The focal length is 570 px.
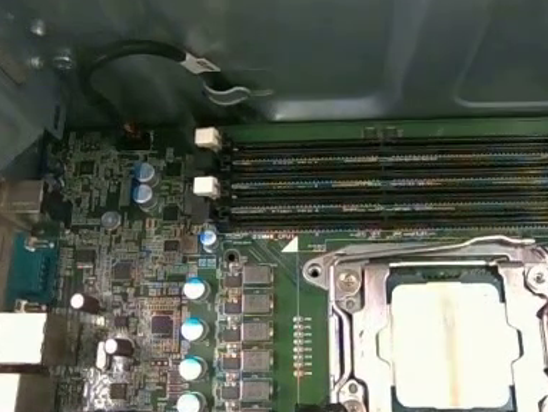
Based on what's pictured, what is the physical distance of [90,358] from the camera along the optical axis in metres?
0.214

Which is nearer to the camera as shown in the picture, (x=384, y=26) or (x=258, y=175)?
(x=384, y=26)

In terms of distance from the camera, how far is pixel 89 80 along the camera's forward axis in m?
0.194

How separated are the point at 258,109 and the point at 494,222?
10.3cm

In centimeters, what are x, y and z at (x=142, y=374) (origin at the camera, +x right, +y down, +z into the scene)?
(-4.9, 6.2, 21.1)

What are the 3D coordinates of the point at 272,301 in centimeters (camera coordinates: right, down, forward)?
(0.0, 3.6, 21.3)

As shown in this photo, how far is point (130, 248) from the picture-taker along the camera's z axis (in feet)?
0.741

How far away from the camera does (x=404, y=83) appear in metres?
0.211

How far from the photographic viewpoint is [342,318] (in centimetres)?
20.6

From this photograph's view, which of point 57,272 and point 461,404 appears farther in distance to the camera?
point 57,272

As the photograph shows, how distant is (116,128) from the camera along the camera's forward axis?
0.791 ft

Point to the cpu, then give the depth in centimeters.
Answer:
(449,345), 19.6 centimeters

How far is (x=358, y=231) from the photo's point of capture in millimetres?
221

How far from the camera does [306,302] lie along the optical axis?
0.700 ft

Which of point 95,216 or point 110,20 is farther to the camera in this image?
point 95,216

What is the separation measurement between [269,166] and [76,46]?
0.084 meters

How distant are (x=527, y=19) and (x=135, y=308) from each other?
0.170m

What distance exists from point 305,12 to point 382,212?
0.083 meters
